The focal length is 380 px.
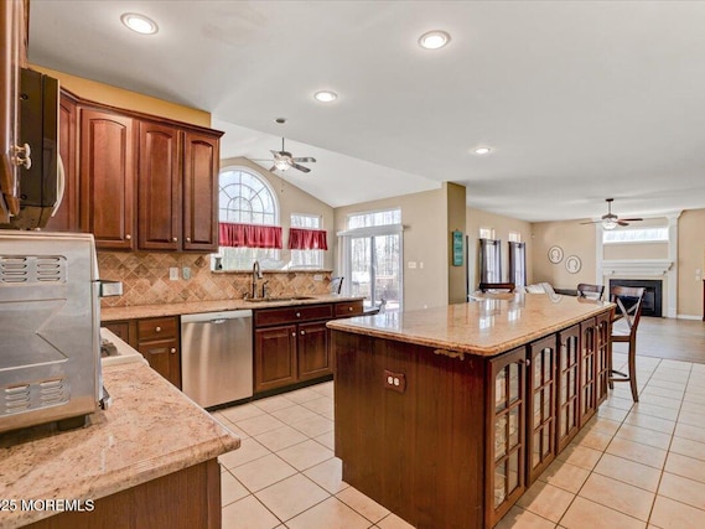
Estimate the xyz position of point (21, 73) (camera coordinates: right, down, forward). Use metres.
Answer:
(-0.71, -0.41, 0.84)

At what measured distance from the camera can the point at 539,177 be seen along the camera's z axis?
564 centimetres

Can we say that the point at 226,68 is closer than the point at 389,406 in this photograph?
No

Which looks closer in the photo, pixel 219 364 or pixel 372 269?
pixel 219 364

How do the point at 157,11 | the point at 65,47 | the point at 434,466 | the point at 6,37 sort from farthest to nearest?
1. the point at 65,47
2. the point at 157,11
3. the point at 434,466
4. the point at 6,37

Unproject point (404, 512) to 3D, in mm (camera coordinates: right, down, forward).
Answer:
(254, 1202, 1820)

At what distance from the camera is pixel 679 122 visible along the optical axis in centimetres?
339

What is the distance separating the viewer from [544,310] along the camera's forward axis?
2.66 m

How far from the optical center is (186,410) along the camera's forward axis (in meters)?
0.99

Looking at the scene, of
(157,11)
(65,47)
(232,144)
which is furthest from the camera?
(232,144)

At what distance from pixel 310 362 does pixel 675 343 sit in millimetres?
5877

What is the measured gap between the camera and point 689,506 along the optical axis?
1871mm

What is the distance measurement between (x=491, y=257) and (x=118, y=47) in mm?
8431

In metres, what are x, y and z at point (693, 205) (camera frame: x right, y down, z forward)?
(7.33, -1.28, 7.82)

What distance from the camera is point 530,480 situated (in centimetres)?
194

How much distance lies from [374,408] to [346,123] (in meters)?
2.68

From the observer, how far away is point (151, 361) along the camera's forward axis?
279cm

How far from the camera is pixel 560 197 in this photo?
23.7 feet

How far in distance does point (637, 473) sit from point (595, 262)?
30.3 feet

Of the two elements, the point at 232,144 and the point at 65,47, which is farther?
the point at 232,144

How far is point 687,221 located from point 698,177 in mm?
4178

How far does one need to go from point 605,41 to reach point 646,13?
0.87ft

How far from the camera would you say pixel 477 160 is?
480 centimetres
